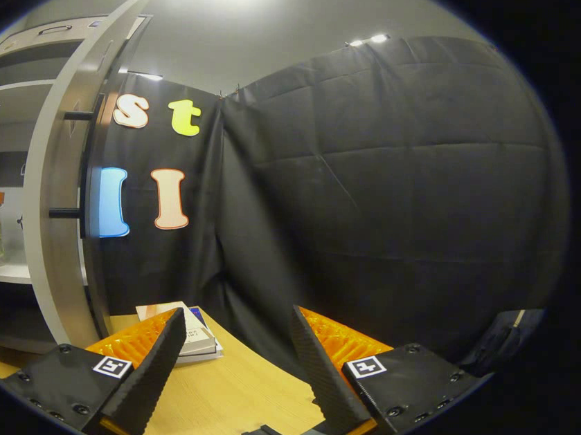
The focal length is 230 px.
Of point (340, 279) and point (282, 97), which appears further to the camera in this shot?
point (282, 97)

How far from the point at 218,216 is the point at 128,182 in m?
0.486

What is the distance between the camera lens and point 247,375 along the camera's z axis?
0.467 m

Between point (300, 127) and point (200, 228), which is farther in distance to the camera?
point (200, 228)

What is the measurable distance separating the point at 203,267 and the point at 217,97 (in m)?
1.173

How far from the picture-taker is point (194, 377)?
1.318 feet

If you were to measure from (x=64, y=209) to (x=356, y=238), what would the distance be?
0.755 m

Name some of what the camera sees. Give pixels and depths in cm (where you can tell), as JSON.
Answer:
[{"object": "wooden counter", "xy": [224, 399]}, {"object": "black cloth wall", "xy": [383, 191], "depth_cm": 68.3}]

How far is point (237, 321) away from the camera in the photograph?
939 millimetres

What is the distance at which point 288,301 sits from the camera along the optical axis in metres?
0.857

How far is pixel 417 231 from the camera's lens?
2.051 feet

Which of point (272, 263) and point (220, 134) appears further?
point (220, 134)

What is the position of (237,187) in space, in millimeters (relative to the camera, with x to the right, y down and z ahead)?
(-248, -166, 1019)

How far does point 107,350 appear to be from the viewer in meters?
0.059

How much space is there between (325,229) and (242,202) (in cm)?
42.2

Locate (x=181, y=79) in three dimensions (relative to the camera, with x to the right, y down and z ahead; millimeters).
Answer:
(-615, -996, 995)

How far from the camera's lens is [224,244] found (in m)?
1.018

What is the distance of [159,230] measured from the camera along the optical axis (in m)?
0.805
